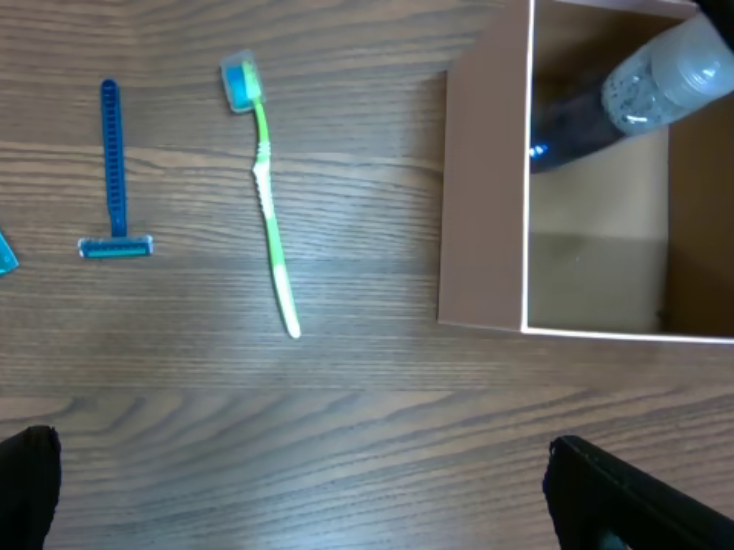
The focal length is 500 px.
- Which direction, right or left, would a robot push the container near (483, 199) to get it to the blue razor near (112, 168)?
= left
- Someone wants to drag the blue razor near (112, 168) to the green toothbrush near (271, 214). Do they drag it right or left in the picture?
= right
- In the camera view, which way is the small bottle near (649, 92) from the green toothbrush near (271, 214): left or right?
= right
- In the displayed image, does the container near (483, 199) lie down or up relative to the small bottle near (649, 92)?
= down
